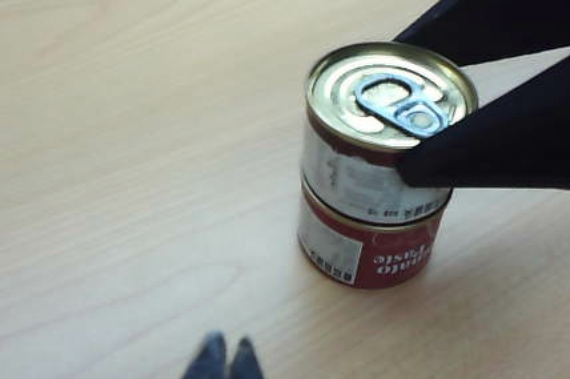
The can located at (378, 96): still ahead of the fingertips after they advance 80 mm in the direction they face? Write 1 for yes and 0 for no. 1
The gripper must shift which way to line up with the can located at (378, 96), left or right? Reply in plain English. The can located at (378, 96) is positioned to the gripper's right.
